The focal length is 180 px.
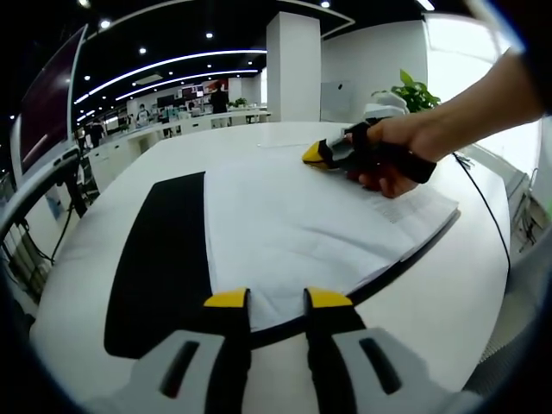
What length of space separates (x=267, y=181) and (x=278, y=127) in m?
0.662

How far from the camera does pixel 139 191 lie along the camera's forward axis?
276mm

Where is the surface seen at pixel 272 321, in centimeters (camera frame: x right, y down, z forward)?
(-0.4, 7.5, 10.2)

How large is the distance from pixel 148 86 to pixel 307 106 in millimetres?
6106

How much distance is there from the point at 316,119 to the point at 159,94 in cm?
617.8

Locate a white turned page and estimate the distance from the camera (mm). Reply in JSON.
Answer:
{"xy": [293, 216], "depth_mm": 194}

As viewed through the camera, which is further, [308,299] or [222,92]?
[222,92]

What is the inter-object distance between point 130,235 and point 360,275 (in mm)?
259

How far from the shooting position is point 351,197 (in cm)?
22.0

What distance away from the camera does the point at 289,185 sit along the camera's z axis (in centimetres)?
25.7

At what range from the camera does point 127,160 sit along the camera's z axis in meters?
1.660

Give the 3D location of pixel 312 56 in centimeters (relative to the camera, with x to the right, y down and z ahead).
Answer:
(55.9, -242.2, 214.2)

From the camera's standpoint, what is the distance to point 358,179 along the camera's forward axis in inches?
10.02

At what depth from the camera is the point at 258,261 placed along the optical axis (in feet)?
0.480

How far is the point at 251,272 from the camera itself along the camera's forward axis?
13.6 centimetres

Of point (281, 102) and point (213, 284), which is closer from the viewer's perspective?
point (213, 284)

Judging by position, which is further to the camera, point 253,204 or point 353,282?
point 253,204

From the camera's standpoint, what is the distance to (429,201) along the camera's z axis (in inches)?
8.09
